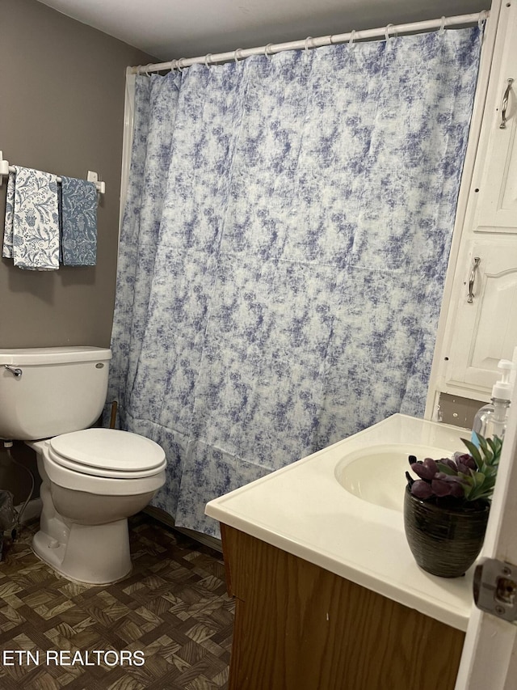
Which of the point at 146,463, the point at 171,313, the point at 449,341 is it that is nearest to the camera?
the point at 449,341

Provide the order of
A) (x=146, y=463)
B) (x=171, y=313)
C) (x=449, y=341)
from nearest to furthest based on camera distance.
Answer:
(x=449, y=341)
(x=146, y=463)
(x=171, y=313)

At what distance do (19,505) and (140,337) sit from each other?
36.8 inches

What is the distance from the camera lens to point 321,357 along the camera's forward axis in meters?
2.06

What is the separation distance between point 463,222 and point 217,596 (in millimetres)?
1642

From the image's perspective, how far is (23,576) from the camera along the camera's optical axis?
2125 millimetres

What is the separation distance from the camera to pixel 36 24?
7.05 ft

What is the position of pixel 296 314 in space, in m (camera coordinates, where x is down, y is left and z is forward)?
(-0.12, -0.15, 2.12)

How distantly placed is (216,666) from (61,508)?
32.2 inches

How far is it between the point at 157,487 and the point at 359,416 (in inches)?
32.5

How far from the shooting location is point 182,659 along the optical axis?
5.84 ft

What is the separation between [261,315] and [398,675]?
152 cm

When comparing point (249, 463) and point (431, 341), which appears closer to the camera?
point (431, 341)

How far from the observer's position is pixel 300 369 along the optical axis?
212 cm

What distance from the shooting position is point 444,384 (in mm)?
1761

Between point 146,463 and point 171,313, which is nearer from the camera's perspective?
point 146,463

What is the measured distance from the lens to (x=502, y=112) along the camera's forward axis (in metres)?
1.59

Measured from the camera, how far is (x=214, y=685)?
5.52 ft

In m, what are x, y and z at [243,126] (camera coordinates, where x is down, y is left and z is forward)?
(-0.89, 0.06, 2.21)

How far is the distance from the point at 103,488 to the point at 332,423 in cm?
88

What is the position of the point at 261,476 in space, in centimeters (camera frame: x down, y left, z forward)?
(54, -1, 224)

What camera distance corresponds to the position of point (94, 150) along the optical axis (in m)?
2.46

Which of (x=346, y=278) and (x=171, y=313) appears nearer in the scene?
(x=346, y=278)
